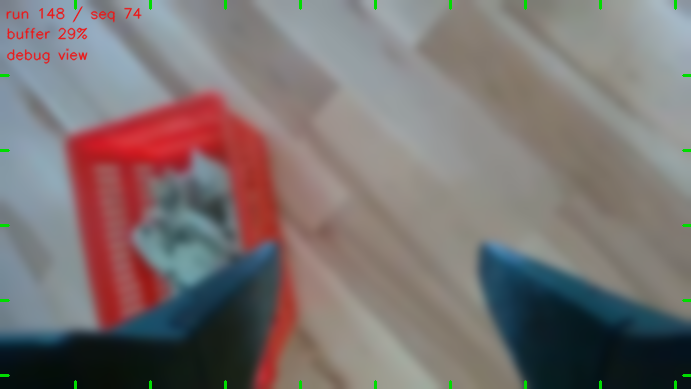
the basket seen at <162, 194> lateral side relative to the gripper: left
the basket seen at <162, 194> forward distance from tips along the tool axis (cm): 12.7
